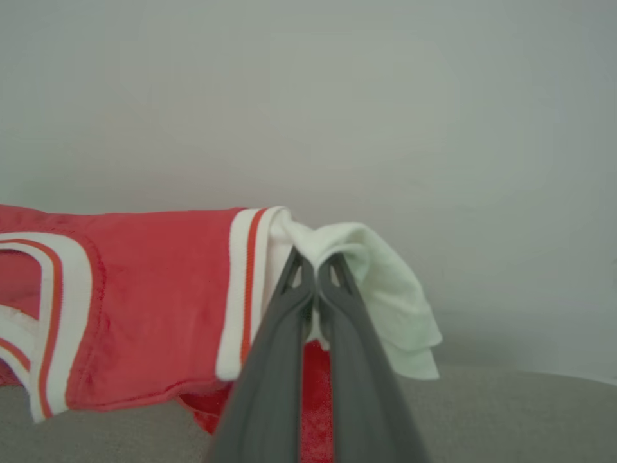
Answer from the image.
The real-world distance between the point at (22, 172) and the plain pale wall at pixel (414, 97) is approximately 451 mm.
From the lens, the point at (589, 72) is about 254 mm away.
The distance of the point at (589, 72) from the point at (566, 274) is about 242 mm.
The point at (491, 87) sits 269 mm from the camera.
